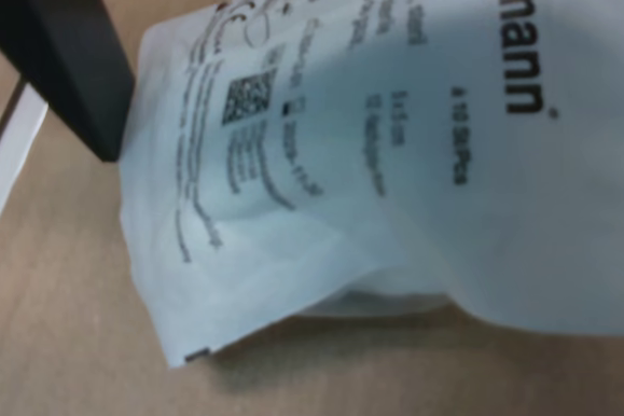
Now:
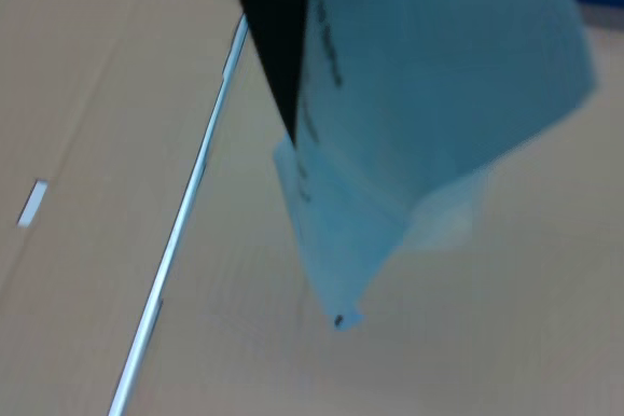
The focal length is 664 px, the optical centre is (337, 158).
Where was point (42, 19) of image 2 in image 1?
out of view
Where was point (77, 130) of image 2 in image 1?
out of view
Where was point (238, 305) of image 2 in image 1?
out of view
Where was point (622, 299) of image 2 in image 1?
out of view
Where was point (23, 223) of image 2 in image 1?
out of view
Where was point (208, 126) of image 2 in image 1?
out of view
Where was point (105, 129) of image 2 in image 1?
out of view
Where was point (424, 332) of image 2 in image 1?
out of view
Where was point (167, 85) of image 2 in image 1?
out of view
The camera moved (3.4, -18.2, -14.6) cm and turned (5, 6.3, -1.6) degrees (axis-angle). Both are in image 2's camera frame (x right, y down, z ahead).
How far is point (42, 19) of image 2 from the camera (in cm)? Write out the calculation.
Same point in image 1: out of view, so can't triangulate
Depth ≈ 44.4 cm
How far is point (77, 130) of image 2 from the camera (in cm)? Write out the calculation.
Same point in image 1: out of view, so can't triangulate
Depth ≈ 40.1 cm
